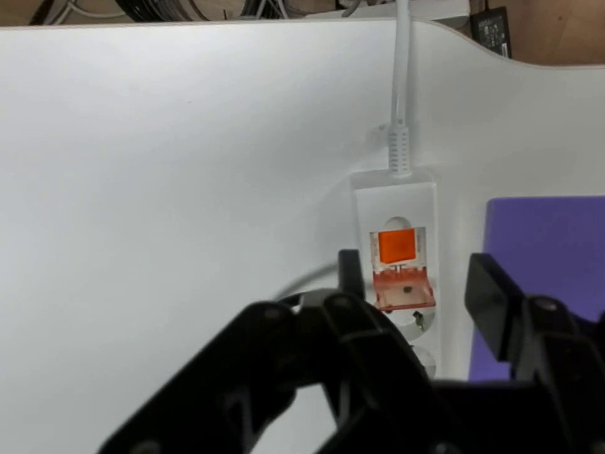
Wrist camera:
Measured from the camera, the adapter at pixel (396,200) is twenty-seven centimetres away.
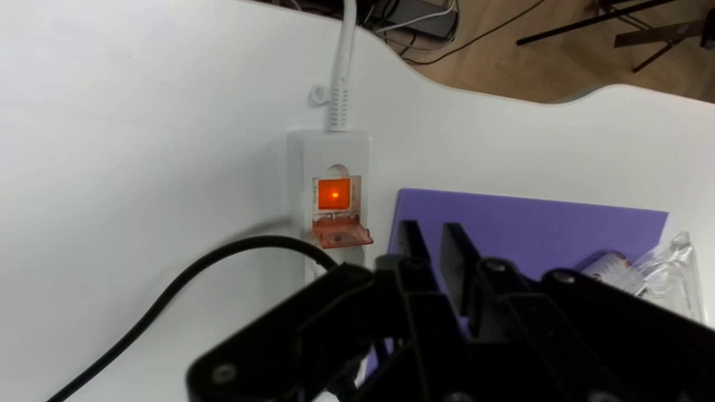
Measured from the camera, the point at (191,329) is twenty-nine centimetres away.
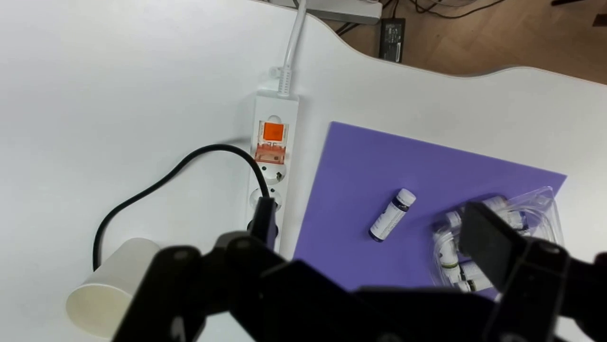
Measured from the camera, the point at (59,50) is thirty-eight centimetres away.
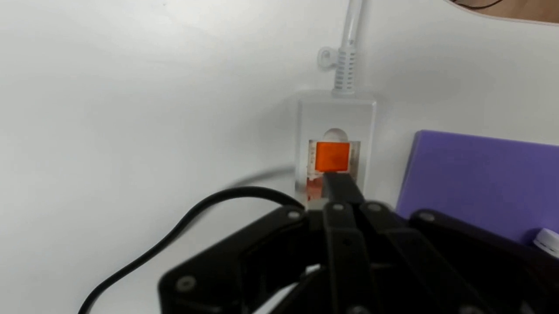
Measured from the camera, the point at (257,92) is twenty-three centimetres away.
